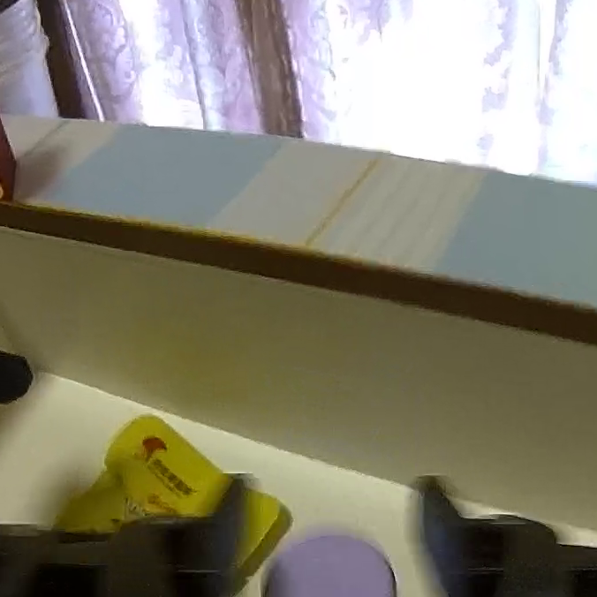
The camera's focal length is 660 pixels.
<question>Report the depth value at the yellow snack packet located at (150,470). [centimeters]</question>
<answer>25.8 cm.</answer>
